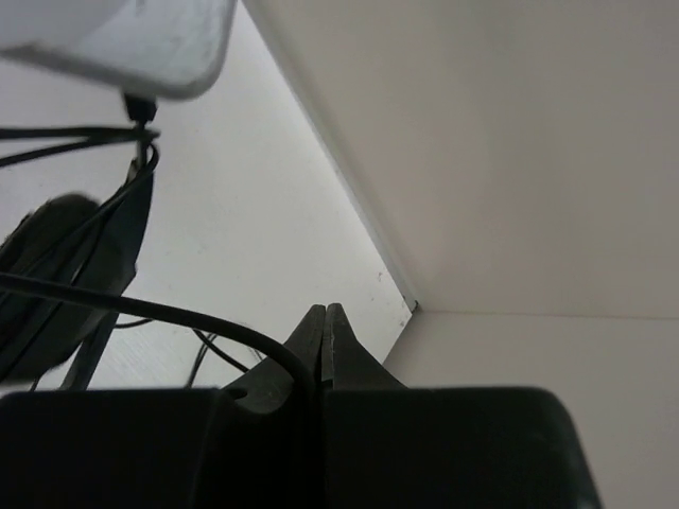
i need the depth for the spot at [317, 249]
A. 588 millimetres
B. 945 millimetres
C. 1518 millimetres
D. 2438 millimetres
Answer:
A
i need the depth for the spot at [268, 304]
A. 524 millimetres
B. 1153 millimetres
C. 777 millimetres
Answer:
A
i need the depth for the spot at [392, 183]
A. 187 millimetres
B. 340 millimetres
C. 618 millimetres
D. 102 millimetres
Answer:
C
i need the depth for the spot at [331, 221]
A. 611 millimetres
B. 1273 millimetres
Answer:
A
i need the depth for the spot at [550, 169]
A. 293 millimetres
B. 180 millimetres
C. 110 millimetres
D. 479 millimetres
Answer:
D
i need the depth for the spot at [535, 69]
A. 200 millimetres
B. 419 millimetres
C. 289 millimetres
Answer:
B
